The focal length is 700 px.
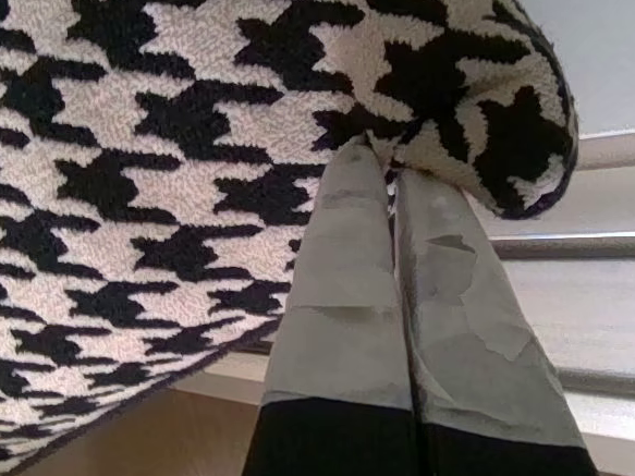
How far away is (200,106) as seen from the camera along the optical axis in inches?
5.25

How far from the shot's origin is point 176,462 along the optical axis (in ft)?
1.616

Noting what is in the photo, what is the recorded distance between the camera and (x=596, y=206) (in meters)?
0.194

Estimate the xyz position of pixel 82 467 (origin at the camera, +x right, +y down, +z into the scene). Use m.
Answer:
(-0.193, 0.188, 0.587)

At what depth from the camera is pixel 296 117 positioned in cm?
13.2

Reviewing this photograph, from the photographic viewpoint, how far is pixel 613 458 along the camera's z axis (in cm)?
21.4

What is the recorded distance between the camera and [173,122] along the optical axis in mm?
136

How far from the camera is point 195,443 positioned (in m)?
0.470

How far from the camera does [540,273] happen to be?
210 mm

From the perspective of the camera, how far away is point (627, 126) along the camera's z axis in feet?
0.594
